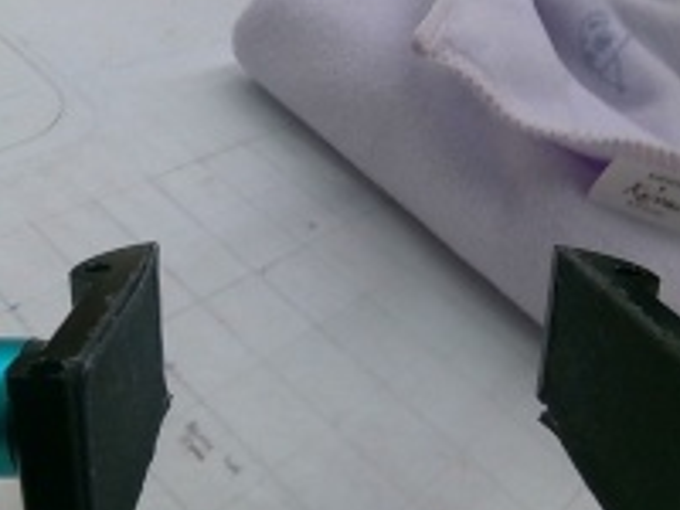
Question: Could you tell me how far apart the spot at (402, 324) and the spot at (345, 209) really are? Reply in plain English.
Answer: Just about 5 centimetres.

Question: How far back from the lens is the spot at (511, 287)? Reply in plain English.
Answer: It's about 21 centimetres away.

Question: Which of these is closer to the viewer: the spot at (66, 141) or the spot at (161, 498)? Reply in plain English.
Answer: The spot at (161, 498), it seems.

Question: What's the depth to the spot at (474, 256)? Reply in plain English.
Answer: The camera is 22 centimetres from the spot at (474, 256).

Question: I'd like the distance from the camera to the spot at (402, 324). Reply in plain English.
Answer: It's 20 centimetres away.

